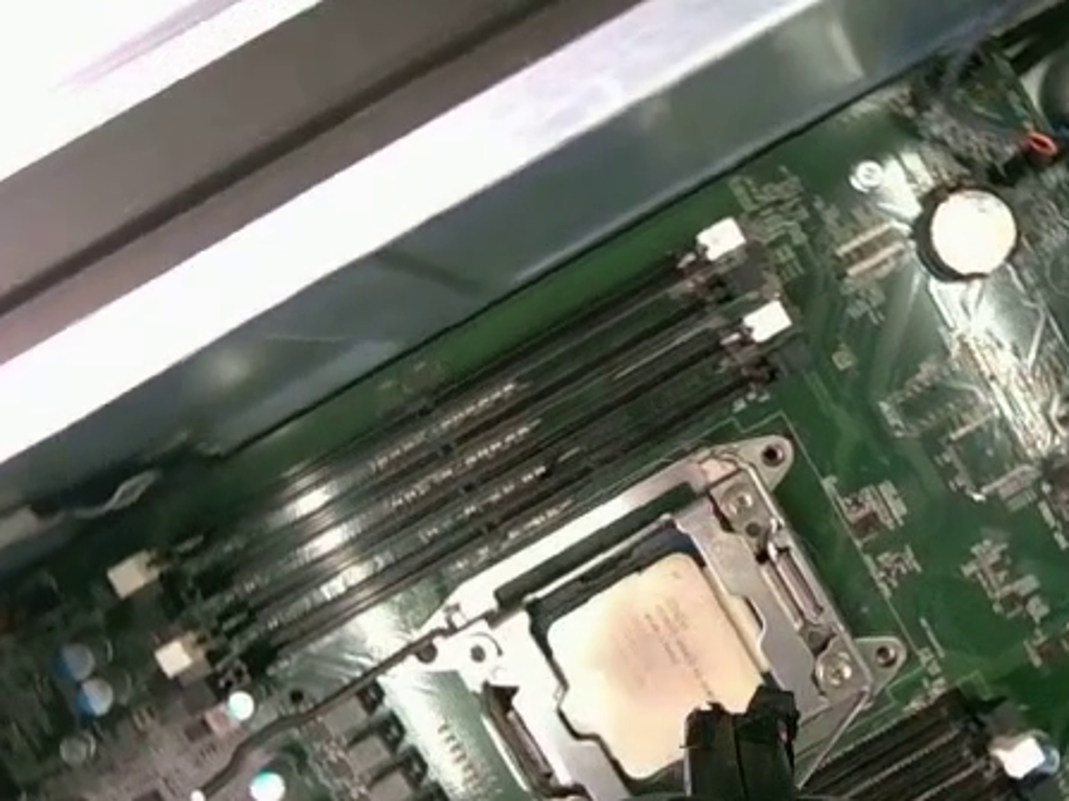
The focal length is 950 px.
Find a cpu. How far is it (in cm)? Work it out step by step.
Location: (658, 661)
Endpoints: (571, 723), (726, 610)
Apparent span = sqrt((726 - 571)**2 + (723 - 610)**2) = 192 px
Actual span ~ 4.5 cm
Depth = focal length * actual span / apparent span = 950 * 4.5 / 192 = 22.3 cm
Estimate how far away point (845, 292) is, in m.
0.228
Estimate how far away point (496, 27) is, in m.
0.072
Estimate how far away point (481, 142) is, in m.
0.072
